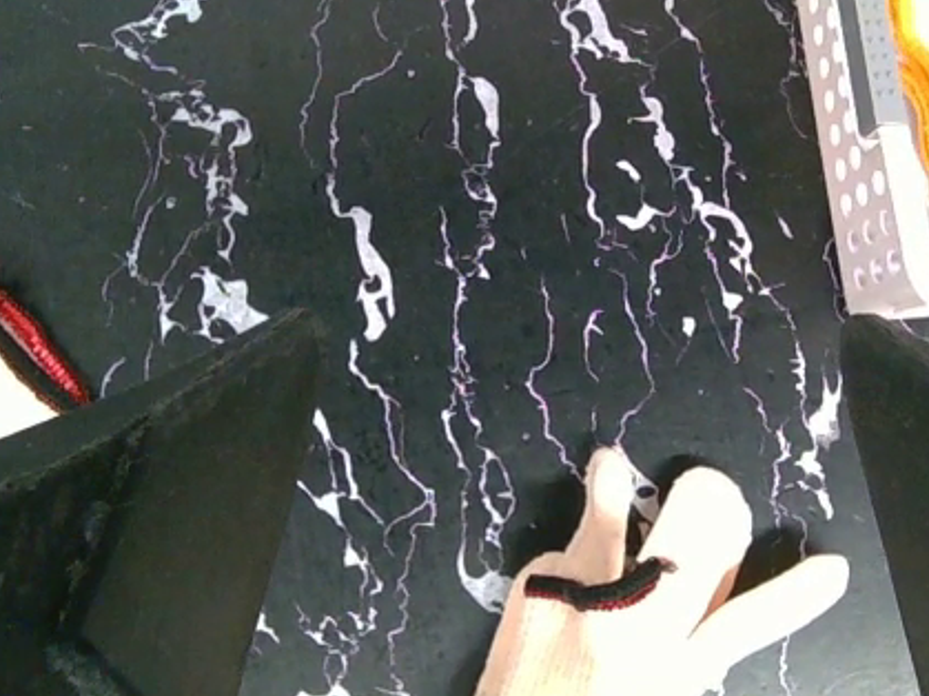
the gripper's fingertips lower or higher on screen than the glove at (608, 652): Higher.
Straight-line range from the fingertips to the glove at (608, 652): 16.0 centimeters.
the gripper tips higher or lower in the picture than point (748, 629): Higher.
